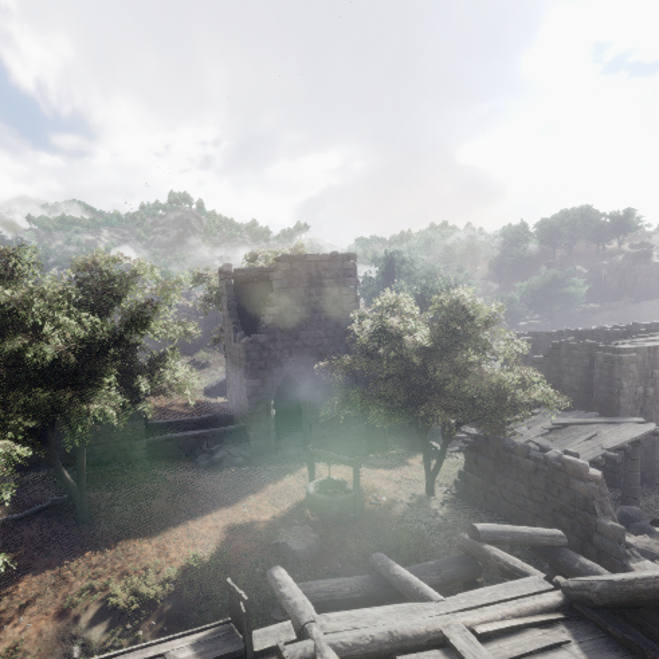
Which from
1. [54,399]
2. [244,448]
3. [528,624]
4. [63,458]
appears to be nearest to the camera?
[528,624]

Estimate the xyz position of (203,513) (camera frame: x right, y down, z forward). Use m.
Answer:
(-4.17, 6.04, 13.54)

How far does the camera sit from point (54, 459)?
475 inches

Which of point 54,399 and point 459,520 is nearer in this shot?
point 54,399

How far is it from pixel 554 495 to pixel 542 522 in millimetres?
1070

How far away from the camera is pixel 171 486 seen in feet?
49.5

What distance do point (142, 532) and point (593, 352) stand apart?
843 inches

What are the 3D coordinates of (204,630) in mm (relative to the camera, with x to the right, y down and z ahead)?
(-1878, 4494, 6128)

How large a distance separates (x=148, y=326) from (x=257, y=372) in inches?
336

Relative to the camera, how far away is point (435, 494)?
16449 mm

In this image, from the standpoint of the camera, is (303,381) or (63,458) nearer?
(63,458)

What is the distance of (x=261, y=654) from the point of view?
5981 mm

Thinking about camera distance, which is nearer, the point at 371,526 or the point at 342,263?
the point at 371,526

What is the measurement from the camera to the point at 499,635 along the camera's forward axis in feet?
22.2

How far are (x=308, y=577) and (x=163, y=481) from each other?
7.37 meters

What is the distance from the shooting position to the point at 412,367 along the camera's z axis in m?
15.2

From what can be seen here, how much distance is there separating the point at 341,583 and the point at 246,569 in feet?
11.5

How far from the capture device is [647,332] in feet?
97.4

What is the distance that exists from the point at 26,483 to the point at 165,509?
5669mm

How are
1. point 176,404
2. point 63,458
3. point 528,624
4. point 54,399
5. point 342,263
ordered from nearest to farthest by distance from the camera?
point 528,624 → point 54,399 → point 63,458 → point 342,263 → point 176,404

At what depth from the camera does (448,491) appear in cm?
1704

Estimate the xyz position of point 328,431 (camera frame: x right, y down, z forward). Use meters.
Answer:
(-0.17, 5.19, 21.49)

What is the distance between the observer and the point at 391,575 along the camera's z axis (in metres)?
8.55
